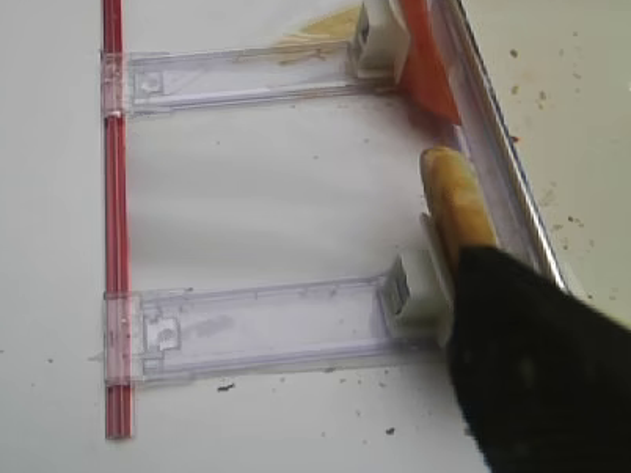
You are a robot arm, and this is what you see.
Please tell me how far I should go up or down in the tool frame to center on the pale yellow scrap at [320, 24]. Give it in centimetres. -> 3.3 centimetres down
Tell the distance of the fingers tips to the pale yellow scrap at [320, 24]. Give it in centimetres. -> 32.2 centimetres
